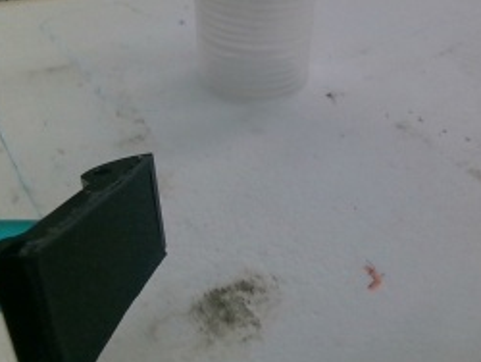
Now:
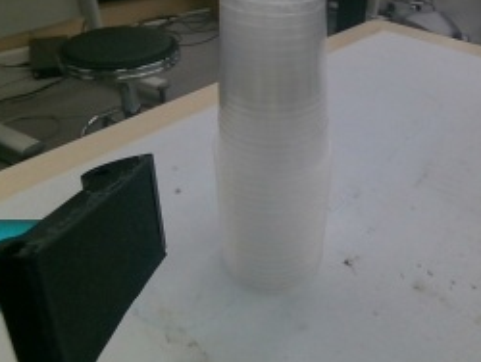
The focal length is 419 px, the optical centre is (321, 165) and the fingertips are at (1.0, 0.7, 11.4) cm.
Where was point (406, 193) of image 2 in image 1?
[422, 60]
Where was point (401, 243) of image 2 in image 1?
[397, 93]
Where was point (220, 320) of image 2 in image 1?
[175, 111]
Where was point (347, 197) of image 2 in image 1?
[353, 51]
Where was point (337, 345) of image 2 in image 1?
[288, 149]
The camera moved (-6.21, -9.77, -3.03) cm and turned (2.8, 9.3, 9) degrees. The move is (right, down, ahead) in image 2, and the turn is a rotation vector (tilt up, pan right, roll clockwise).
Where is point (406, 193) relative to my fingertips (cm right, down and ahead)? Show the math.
Same point in image 1: (422, 60)
Lens distortion: small
With the camera's turn undone = (422, 60) rotated by (-2.8, -9.3, -9) degrees = (336, 75)
Disparity in y = 75 − 193 = -118 px
Pixels from centre = 75 − 165 = -90 px
Depth = (focal length × move down − pixels from centre × move ahead) / disparity = (419 × (-9.77) − (-90) × (-3.03)) / (-118) = (-4093.63 − 272.7) / (-118) = -4366.33 / (-118) = 37.0 cm
Right of the camera = (x − centre x) × depth / focal length = (406 − 321) × 37.0 / 419 = 7.5 cm
Down from the camera = (y − centre y) × depth / focal length = (193 − 165) × 37.0 / 419 = 2.5 cm
From the fingertips = (right, down, depth) − fingertips = (7.5, 2.5, 37.0) − (1.0, 0.7, 11.4) = (6.5, 1.8, 25.6) cm
Between the fingers? no
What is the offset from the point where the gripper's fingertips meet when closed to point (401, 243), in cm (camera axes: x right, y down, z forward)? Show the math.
Same point in image 1: (397, 93)
Lens distortion: small
With the camera's turn undone = (397, 93) rotated by (-2.8, -9.3, -9) degrees = (318, 109)
Disparity in y = 109 − 243 = -134 px
Pixels from centre = 109 − 165 = -56 px
Depth = (focal length × move down − pixels from centre × move ahead) / disparity = (419 × (-9.77) − (-56) × (-3.03)) / (-134) = (-4093.63 − 169.68) / (-134) = -4263.31 / (-134) = 31.8 cm
Right of the camera = (x − centre x) × depth / focal length = (401 − 321) × 31.8 / 419 = 6.1 cm
Down from the camera = (y − centre y) × depth / focal length = (243 − 165) × 31.8 / 419 = 5.9 cm
From the fingertips = (right, down, depth) − fingertips = (6.1, 5.9, 31.8) − (1.0, 0.7, 11.4) = (5.1, 5.2, 20.4) cm
Between the fingers? no
